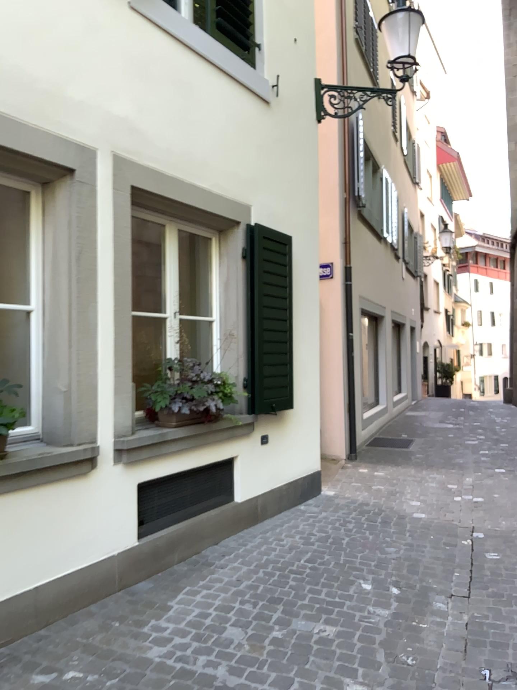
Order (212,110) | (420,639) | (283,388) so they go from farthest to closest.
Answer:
(283,388) → (212,110) → (420,639)

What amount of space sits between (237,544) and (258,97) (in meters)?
3.56

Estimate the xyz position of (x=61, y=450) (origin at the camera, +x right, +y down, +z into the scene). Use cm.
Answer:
(-107, 58, 313)

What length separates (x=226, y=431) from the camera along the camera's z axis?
4.22 metres

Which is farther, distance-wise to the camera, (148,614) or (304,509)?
(304,509)

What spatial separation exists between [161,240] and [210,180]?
59 centimetres

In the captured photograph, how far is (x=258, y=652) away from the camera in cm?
276

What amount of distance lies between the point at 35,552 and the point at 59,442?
1.88ft

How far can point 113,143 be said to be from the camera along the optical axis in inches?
134

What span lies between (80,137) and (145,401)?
166 centimetres

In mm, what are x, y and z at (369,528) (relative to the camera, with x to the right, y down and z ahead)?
(860, 1456, 4559)

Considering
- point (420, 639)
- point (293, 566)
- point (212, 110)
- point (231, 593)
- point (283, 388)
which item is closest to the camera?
point (420, 639)

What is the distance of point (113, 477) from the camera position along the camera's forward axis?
11.2 feet

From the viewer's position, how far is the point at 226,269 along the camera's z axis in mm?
4598

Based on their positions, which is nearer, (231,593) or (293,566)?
(231,593)

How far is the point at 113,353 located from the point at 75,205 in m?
0.88

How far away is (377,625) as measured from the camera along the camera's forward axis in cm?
306

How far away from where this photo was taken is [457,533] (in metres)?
4.49

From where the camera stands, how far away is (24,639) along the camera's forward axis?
2.83 m

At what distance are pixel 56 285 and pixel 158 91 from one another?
150 cm

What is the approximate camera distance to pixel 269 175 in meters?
4.98

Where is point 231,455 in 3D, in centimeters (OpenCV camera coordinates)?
(-22, 87, 447)
